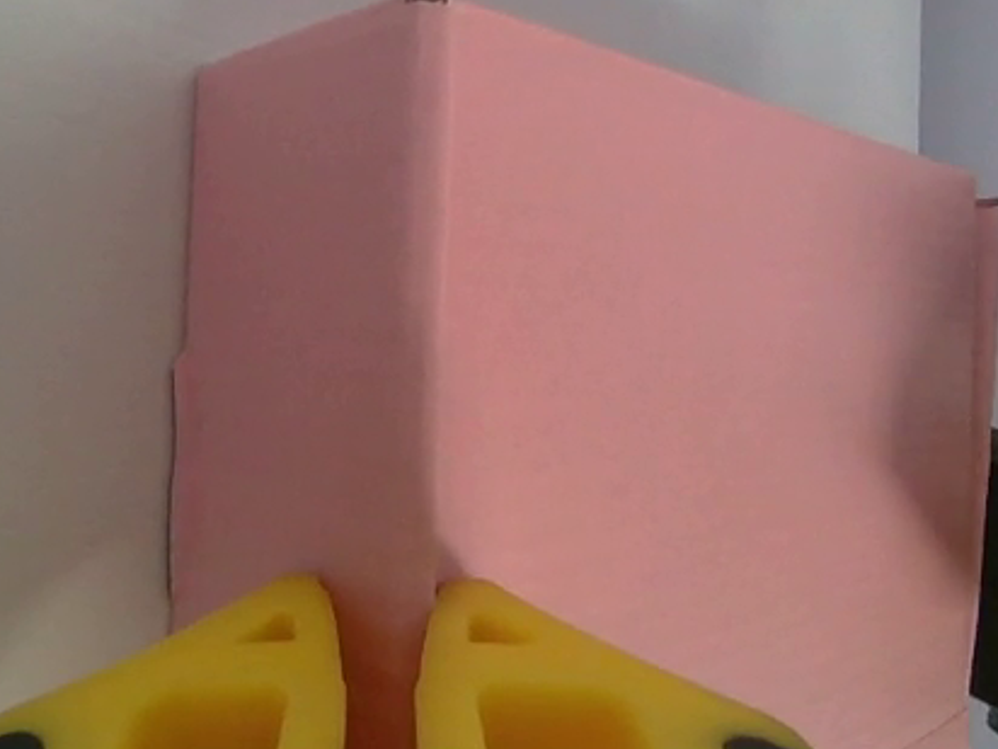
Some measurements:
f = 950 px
Q1. Move the jaws to point at the plain pink thin-card paper box seen at (568, 323): how far each way? Reply in plain English.
A1. 1.9 cm to the right and 2.1 cm up.

Q2. How far ahead of your fingertips is the plain pink thin-card paper box seen at (568, 323), counting only the way the gripper faces? Reply in plain English.
A2. Looks like 2.4 cm.

